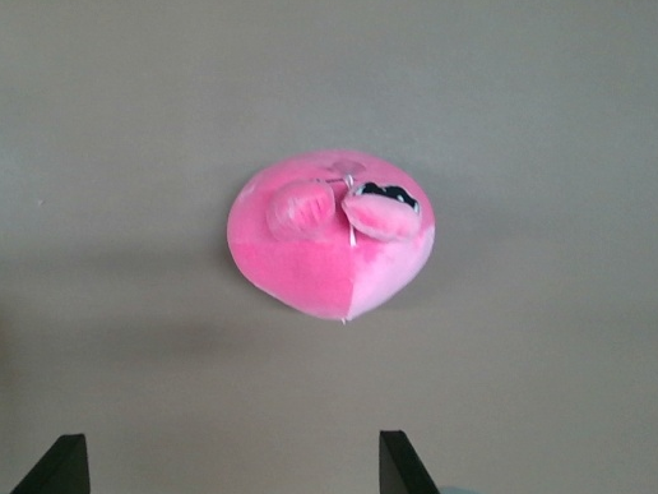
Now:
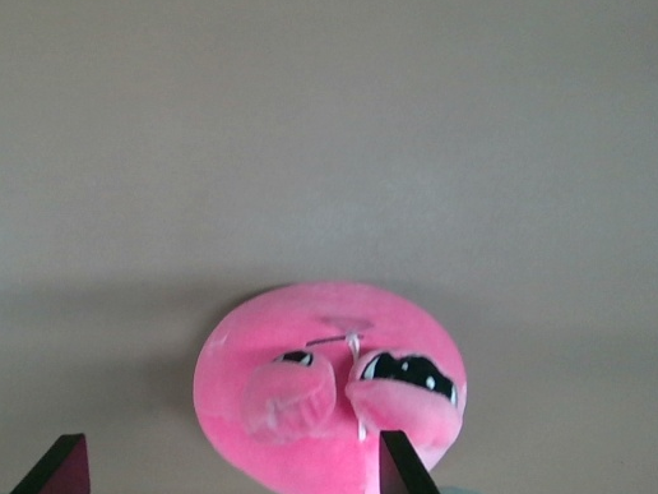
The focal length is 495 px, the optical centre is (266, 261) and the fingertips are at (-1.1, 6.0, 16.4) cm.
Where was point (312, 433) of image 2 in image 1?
[317, 238]
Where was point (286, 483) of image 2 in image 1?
[297, 284]
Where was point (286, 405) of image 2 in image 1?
[301, 201]
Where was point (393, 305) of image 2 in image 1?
[381, 164]
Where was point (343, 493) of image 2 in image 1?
[338, 288]
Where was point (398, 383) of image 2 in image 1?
[378, 196]
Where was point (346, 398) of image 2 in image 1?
[341, 210]
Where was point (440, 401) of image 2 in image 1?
[406, 207]
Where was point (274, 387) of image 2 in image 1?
[293, 191]
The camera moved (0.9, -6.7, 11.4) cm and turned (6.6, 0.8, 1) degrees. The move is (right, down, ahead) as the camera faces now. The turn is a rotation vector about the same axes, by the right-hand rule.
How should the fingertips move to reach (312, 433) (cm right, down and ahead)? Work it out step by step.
Same point in image 1: (317, 238)
Lens distortion: small
With the camera's turn undone = (317, 238) rotated by (-6.6, -0.8, -1) degrees = (310, 294)
Shift in y = 294 - 433 = -139 px
Pixels from centre = 294 - 261 = 33 px
Depth = (focal length × move down - pixels from centre × move ahead) / shift = (495 × (-6.7) - 33 × 11.4) / (-139) = (-3316.5 - 376.2) / (-139) = -3692.7 / (-139) = 26.6 cm
Right of the camera = (x - centre x) × depth / focal length = (312 - 266) × 26.6 / 495 = 2.5 cm
Down from the camera = (y - centre y) × depth / focal length = (433 - 261) × 26.6 / 495 = 9.2 cm
Offset = (right, down, depth) - fingertips = (2.5, 9.2, 26.6) - (-1.1, 6.0, 16.4) = (3.6, 3.2, 10.2) cm
Between the fingers? no
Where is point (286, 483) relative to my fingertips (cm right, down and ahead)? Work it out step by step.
Same point in image 1: (297, 284)
Lens distortion: small
With the camera's turn undone = (297, 284) rotated by (-6.6, -0.8, -1) degrees = (291, 341)
Shift in y = 341 - 483 = -142 px
Pixels from centre = 341 - 261 = 80 px
Depth = (focal length × move down - pixels from centre × move ahead) / shift = (495 × (-6.7) - 80 × 11.4) / (-142) = (-3316.5 - 912) / (-142) = -4228.5 / (-142) = 29.8 cm
Right of the camera = (x - centre x) × depth / focal length = (286 - 266) × 29.8 / 495 = 1.2 cm
Down from the camera = (y - centre y) × depth / focal length = (483 - 261) × 29.8 / 495 = 13.4 cm
Offset = (right, down, depth) - fingertips = (1.2, 13.4, 29.8) - (-1.1, 6.0, 16.4) = (2.3, 7.4, 13.4) cm
Between the fingers? no
